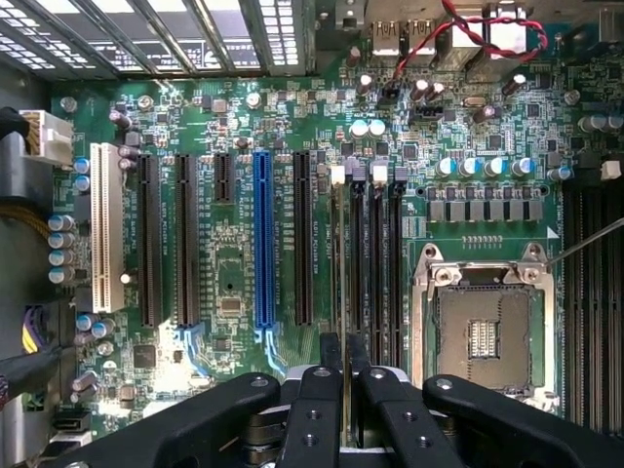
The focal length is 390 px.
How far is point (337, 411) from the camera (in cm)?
8.8
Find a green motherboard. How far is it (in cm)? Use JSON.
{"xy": [225, 128], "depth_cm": 20.7}
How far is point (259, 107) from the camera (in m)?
0.207
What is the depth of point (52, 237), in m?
0.199
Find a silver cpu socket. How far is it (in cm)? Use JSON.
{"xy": [486, 321], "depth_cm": 20.5}
